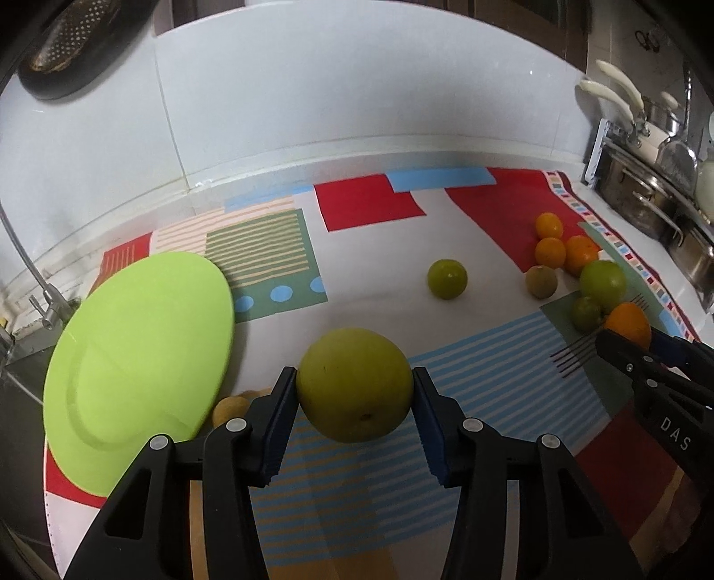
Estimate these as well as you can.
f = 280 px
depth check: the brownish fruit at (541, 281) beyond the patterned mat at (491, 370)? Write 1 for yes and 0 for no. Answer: 1
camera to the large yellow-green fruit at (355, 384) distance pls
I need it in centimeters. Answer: 9.4 centimeters
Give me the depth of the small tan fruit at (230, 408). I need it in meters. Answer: 0.123 meters
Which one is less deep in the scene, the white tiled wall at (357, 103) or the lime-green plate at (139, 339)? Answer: The lime-green plate
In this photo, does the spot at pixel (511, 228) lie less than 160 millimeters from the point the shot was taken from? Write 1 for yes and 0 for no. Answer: 0
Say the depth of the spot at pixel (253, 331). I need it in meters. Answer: 0.181 meters
